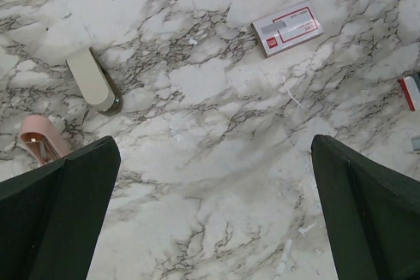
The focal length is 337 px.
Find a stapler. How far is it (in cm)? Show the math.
Position in the image: (92, 79)
Edge pixels: (80, 90), (105, 74)
Apparent size = sqrt((105 - 80)**2 + (90 - 74)**2) = 30 px
Physical size ~ 2.5 cm
Depth = focal length * physical size / apparent size = 337 * 2.5 / 30 = 28.1 cm
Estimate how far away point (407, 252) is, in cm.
7.2
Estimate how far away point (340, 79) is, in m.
0.36
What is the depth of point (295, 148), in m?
0.35
